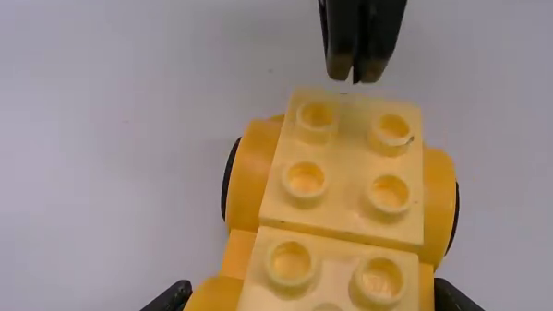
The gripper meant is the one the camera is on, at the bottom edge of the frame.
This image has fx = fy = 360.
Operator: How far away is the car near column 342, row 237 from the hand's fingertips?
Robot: 1.3 in
